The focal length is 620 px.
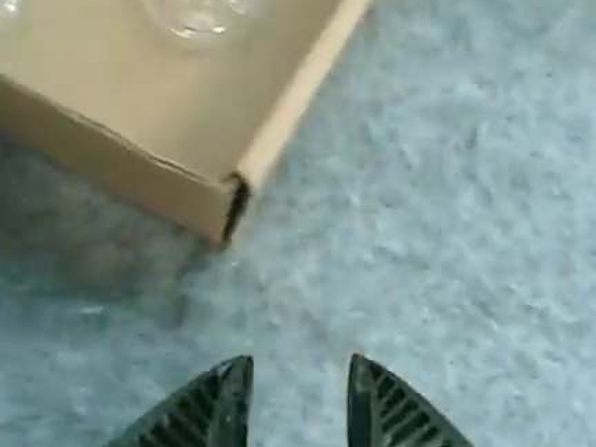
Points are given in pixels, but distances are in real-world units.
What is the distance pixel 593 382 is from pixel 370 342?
0.065 m

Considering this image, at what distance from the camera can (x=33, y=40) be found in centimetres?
17.1

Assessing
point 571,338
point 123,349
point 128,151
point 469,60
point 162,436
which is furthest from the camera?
point 469,60

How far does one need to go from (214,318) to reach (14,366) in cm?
4.6

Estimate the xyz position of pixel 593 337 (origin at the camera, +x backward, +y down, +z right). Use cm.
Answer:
(-17.3, 3.2, 8.4)

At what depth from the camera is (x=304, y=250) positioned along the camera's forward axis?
0.166 meters

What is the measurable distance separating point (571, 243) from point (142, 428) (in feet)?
0.456

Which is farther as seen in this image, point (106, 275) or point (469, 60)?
point (469, 60)

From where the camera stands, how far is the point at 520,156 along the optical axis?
0.624 feet

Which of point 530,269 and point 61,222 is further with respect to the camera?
point 530,269

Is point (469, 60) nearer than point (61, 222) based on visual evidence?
No

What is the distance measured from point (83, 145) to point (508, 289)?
117 mm

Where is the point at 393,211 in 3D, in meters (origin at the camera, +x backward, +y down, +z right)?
(-0.175, -0.003, 0.027)

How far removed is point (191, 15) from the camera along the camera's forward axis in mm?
184

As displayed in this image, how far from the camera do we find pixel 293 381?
0.502ft

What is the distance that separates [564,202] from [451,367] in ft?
0.214

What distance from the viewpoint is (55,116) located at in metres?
0.129

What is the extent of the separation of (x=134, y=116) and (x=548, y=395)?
134 millimetres

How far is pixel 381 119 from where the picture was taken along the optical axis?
0.608 ft

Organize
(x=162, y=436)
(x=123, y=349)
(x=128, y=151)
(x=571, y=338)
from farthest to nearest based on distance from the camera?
(x=571, y=338), (x=123, y=349), (x=128, y=151), (x=162, y=436)

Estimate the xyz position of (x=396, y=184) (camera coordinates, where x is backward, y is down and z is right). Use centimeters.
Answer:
(-17.8, -1.1, 2.8)

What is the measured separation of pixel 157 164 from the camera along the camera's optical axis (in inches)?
4.95

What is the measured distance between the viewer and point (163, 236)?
160 millimetres
